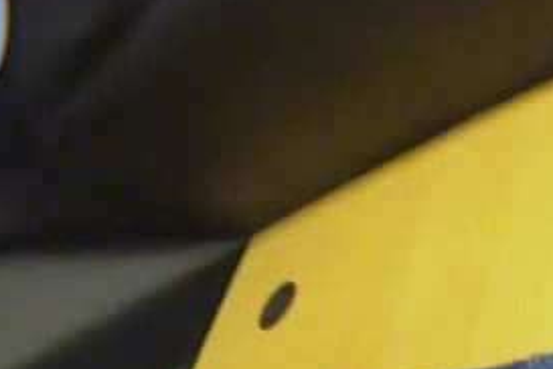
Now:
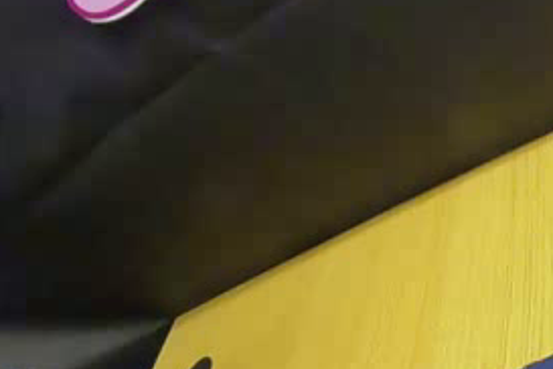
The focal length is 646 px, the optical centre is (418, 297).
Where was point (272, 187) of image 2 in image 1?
[375, 63]
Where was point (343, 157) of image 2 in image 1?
[472, 20]
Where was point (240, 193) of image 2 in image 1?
[332, 72]
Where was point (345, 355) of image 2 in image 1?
[474, 282]
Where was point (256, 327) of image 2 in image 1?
[352, 246]
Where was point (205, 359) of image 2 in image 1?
[287, 286]
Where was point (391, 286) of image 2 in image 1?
[540, 190]
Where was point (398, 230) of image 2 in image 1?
[540, 119]
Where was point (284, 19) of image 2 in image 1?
out of view
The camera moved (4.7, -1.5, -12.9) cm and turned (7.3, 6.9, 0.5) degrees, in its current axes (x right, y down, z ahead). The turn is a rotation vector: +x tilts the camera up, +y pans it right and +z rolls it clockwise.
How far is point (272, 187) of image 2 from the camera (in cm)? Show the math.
Same point in image 1: (375, 63)
Lens distortion: too large to triangulate
Estimated depth: about 54.2 cm
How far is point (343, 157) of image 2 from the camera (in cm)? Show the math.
Same point in image 1: (472, 20)
Lens distortion: too large to triangulate
Estimated depth: about 51.5 cm
